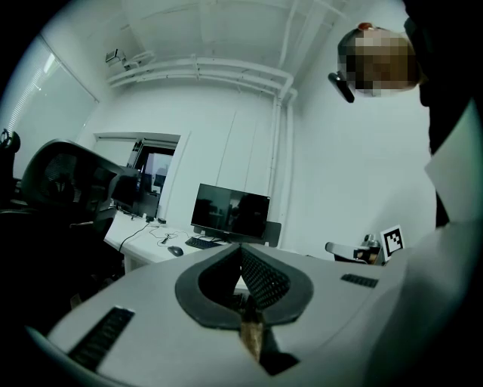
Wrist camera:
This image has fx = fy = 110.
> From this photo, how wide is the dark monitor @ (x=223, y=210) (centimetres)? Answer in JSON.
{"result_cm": 35.4}
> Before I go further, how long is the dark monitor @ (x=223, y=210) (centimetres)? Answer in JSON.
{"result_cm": 61.9}
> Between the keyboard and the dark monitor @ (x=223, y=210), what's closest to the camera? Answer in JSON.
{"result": "keyboard"}
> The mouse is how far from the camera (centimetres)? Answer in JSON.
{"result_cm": 52.8}
